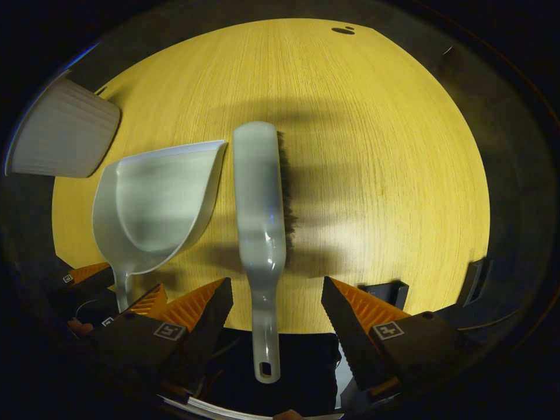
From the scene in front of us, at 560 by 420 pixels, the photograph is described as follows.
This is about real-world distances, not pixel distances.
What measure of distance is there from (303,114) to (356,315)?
0.665 feet

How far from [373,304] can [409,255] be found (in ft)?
0.319

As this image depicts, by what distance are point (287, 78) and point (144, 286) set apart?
0.354 m

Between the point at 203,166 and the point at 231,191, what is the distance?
46 mm

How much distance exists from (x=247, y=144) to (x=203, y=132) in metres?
0.079

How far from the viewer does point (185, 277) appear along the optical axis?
0.585 ft

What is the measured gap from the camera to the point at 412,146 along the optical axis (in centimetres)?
15.7

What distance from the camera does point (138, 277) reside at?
0.183 meters

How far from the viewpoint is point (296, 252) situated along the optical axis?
167mm

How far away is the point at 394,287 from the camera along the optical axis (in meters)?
0.146

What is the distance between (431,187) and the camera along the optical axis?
15.3cm

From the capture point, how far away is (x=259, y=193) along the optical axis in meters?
0.145

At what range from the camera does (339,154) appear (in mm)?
166

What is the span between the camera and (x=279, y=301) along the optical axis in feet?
0.547

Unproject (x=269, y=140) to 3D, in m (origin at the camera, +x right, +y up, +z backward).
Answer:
(-0.009, 0.067, -0.150)

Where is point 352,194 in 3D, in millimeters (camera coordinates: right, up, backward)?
(66, 16, -163)

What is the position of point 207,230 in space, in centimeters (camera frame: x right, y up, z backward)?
(-7.3, -2.3, -17.8)

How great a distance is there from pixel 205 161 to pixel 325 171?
0.402 feet
